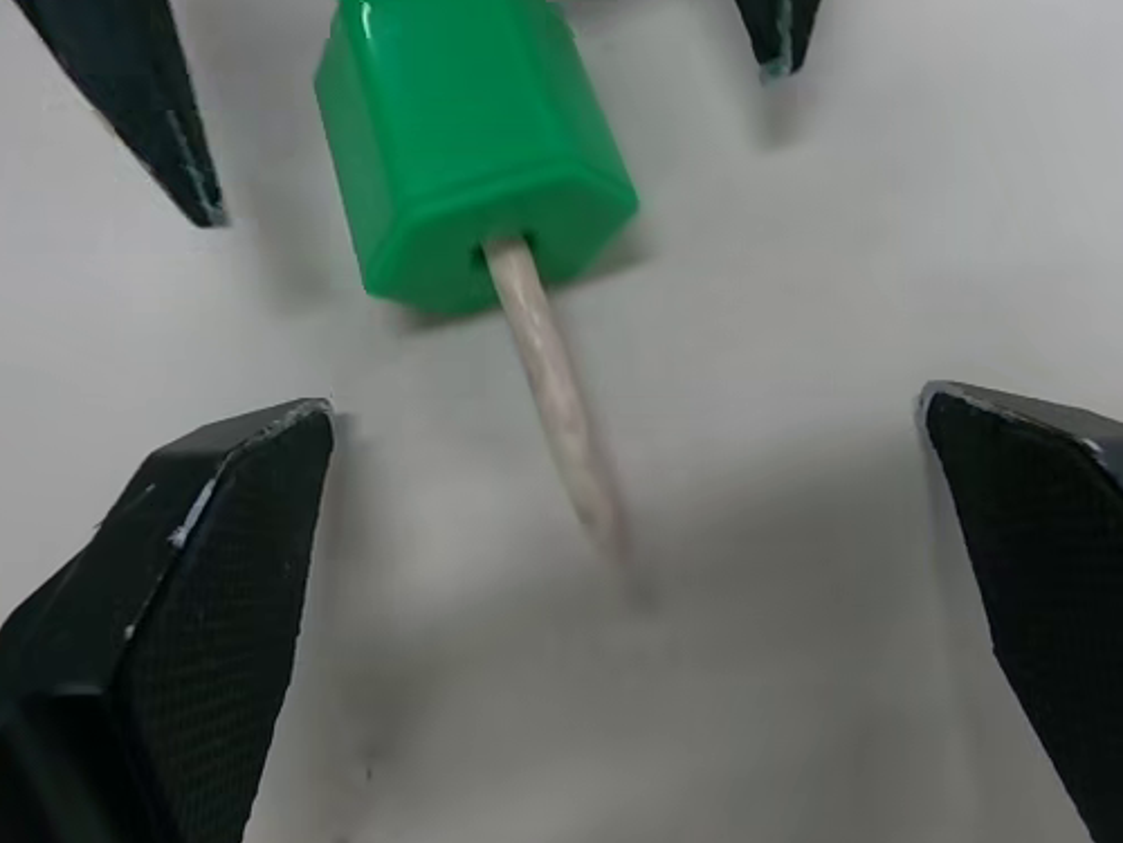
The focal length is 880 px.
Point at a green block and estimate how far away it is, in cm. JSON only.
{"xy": [468, 136], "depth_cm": 9.2}
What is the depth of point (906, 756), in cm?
9.1
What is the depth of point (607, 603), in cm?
10.0
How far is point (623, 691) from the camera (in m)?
0.097
